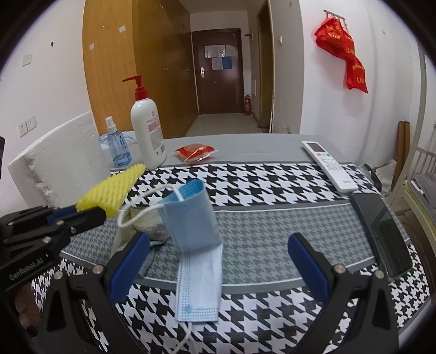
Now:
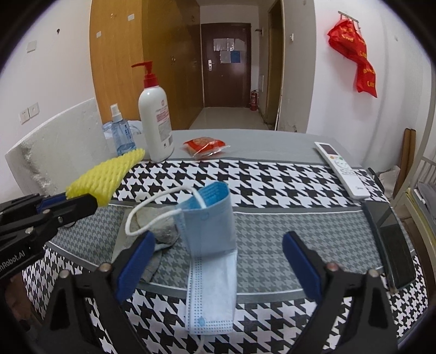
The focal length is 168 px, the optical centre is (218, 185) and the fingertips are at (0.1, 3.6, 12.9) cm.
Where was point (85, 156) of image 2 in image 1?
[83, 165]
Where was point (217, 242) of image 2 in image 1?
[202, 236]
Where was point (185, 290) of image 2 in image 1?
[175, 283]
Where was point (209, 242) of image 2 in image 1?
[194, 235]
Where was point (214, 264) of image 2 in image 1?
[201, 257]
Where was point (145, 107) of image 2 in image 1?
[137, 119]
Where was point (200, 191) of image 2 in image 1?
[181, 188]
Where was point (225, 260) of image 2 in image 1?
[212, 254]
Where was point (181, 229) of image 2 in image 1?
[167, 223]
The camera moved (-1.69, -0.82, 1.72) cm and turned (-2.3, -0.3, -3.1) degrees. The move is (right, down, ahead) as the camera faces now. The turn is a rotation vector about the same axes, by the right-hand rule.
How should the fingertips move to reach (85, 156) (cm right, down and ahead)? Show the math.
Match in image 1: (83, 165)
Lens distortion: too large to triangulate
Depth ≈ 21.7 cm
Right of the camera ≈ -22.8 cm
Down from the camera ≈ -5.0 cm
From the fingertips = (right, down, depth) - fingertips = (-22.8, -5.0, 21.7) - (0.1, 3.6, 12.9) = (-22.9, -8.6, 8.8) cm
Between the fingers? no
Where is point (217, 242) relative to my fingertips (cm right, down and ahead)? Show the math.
Match in image 1: (202, 236)
Lens distortion: too large to triangulate
Depth ≈ 13.7 cm
Right of the camera ≈ 0.0 cm
Down from the camera ≈ 4.9 cm
From the fingertips = (right, down, depth) - fingertips = (0.0, 4.9, 13.7) - (0.1, 3.6, 12.9) = (-0.1, 1.3, 0.8) cm
Between the fingers? maybe
